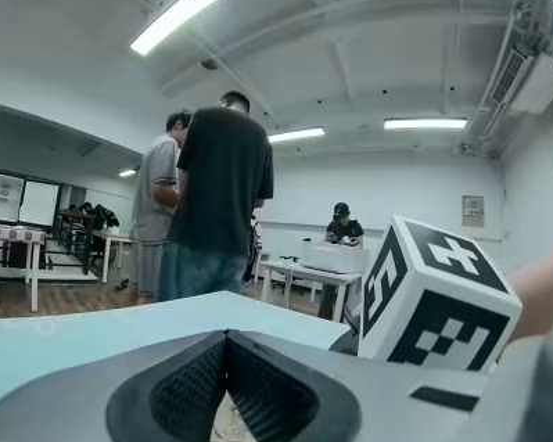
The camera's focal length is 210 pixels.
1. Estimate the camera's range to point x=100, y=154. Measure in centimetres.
approx. 410.6 centimetres
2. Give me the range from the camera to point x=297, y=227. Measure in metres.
approx. 4.620 metres
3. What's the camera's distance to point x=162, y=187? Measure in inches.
approx. 37.1 inches
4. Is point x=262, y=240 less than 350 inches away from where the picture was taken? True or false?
true
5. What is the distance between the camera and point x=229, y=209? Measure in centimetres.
approx. 82.9 centimetres
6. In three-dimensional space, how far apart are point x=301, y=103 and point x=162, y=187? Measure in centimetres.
approx. 327.1 centimetres
